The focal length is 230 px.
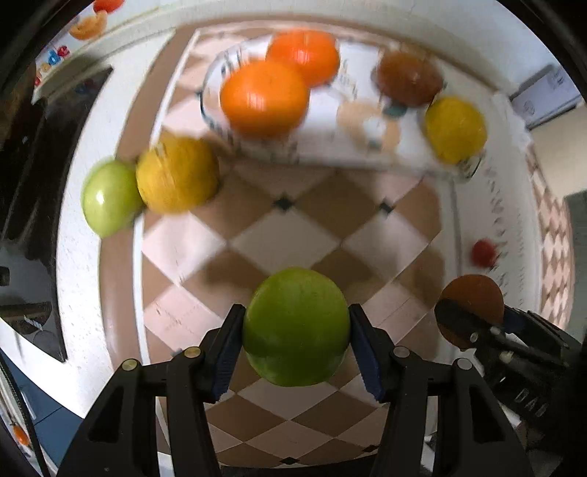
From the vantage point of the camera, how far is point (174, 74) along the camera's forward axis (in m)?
0.162

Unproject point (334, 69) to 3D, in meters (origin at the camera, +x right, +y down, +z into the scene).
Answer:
(0.032, -0.147, 0.139)

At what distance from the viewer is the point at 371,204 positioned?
0.169 m

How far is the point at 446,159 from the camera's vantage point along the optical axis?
5.92 inches

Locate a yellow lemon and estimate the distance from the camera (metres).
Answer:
(455, 128), 0.123 metres

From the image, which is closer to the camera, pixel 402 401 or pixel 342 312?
pixel 402 401

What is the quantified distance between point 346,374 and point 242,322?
0.112 metres

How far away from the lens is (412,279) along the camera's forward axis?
0.554 ft

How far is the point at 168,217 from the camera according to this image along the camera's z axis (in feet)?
0.508

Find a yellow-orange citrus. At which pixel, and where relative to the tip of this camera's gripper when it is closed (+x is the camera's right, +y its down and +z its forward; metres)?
(178, 174), offset (-0.067, -0.077, -0.019)

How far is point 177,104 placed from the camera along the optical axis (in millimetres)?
160

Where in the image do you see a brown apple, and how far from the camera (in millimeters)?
[409, 79], 127 millimeters

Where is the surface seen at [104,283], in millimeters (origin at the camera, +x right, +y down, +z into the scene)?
(-169, 30, 145)

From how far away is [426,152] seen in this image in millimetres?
168

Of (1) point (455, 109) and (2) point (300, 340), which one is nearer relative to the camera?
(2) point (300, 340)

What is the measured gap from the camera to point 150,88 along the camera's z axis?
0.159 metres

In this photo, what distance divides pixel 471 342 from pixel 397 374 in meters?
0.076

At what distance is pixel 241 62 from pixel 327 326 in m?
0.222

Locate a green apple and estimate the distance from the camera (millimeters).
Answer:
(296, 327), 87 millimeters

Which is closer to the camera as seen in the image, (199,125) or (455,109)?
(455,109)

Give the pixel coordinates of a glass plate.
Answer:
[330,147]

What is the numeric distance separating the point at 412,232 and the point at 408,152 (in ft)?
0.231
